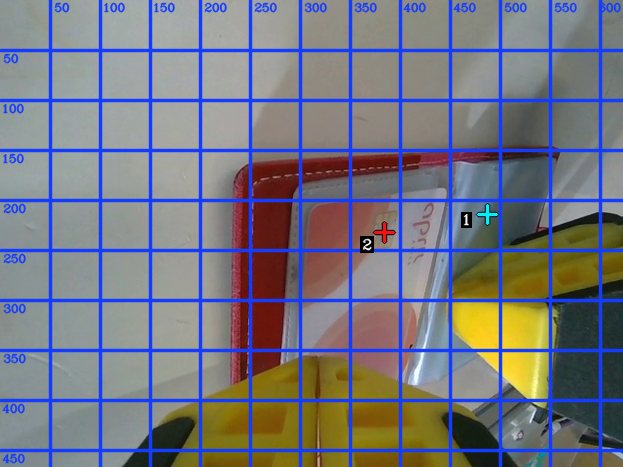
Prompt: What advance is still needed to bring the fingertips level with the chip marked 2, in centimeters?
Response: 2.9 centimeters.

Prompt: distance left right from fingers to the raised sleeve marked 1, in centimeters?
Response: Right 6.3 centimeters.

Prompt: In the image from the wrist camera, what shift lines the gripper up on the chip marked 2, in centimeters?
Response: Right 1.9 centimeters / up 2.5 centimeters.

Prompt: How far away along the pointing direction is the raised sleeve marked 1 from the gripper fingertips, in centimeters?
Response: 6.3 centimeters.

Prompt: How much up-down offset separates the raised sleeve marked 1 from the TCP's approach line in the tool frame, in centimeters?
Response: Up 1.6 centimeters.

